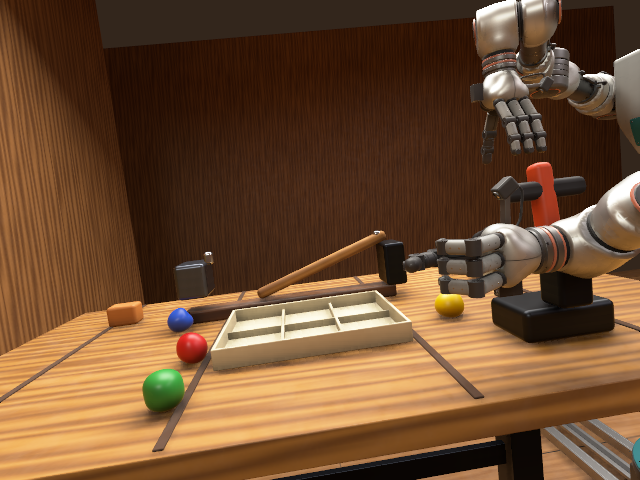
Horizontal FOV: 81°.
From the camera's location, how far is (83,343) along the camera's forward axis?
0.81 m

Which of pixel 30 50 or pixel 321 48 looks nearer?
pixel 30 50

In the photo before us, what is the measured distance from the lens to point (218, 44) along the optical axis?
466.6cm

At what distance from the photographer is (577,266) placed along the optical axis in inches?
18.05

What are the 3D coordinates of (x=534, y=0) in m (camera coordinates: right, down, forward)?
(0.375, -0.418, 0.657)

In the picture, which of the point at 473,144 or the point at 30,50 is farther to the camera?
the point at 473,144

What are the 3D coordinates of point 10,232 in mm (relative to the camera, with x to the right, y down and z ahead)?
(-1415, -34, 1719)

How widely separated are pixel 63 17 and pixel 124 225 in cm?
141.4

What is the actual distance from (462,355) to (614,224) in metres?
0.25

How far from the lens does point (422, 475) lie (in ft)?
3.96

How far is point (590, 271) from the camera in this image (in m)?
0.47

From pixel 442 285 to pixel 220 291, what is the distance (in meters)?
4.73

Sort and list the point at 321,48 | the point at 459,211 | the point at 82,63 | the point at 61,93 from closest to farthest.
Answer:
1. the point at 61,93
2. the point at 82,63
3. the point at 321,48
4. the point at 459,211

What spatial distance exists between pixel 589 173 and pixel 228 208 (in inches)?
194.89

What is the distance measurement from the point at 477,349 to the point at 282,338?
30.4 cm

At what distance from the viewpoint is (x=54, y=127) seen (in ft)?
7.09

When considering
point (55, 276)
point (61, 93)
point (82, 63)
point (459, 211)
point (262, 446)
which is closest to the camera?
point (262, 446)

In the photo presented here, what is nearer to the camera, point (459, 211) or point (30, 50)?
point (30, 50)

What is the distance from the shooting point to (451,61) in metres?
4.93

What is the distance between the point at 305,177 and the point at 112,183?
2513 mm

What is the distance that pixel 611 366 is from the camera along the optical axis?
454mm

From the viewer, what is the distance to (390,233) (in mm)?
5033

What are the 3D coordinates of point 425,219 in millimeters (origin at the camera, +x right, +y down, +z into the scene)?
(1419, -276, 5060)
